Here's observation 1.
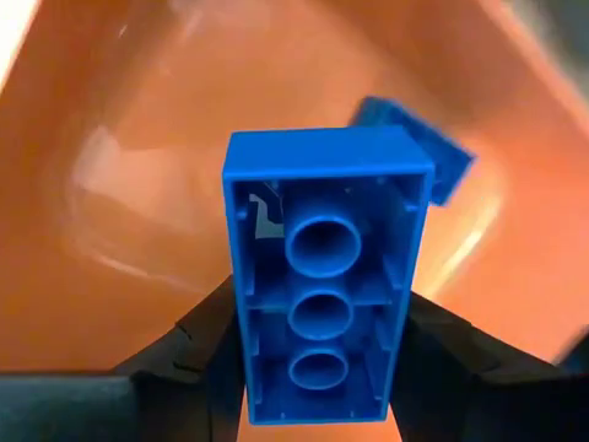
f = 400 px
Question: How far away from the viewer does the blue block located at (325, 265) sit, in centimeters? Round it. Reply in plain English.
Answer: The blue block located at (325, 265) sits about 7 cm away.

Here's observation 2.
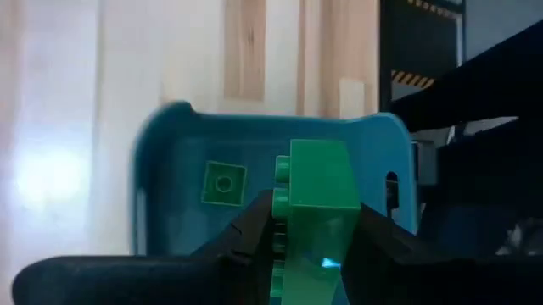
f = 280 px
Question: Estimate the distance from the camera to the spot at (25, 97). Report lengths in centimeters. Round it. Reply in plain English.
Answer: The depth is 18 cm.

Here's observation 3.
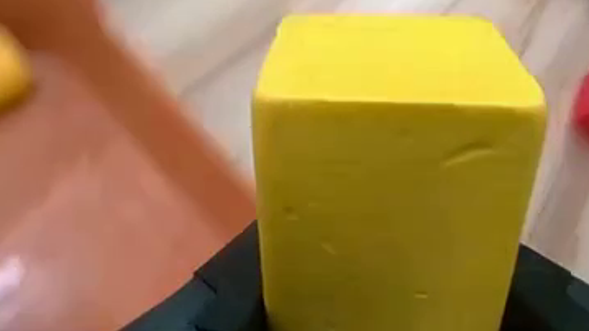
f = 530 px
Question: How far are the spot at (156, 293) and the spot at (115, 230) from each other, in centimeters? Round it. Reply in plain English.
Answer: Somewhere around 3 cm.

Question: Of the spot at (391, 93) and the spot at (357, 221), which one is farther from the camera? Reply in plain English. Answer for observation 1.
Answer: The spot at (391, 93) is more distant.

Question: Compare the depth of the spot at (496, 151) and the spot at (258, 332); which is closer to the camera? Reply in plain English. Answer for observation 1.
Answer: Going with the spot at (258, 332).

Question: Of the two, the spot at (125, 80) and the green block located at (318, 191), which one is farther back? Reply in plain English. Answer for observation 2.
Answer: I think the spot at (125, 80).

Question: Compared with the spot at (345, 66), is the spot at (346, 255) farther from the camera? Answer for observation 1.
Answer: No

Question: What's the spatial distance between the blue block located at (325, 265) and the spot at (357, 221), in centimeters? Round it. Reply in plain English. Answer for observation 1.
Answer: It comes to 1 cm.

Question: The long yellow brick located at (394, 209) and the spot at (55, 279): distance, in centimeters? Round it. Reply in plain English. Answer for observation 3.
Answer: Estimated: 21 cm.

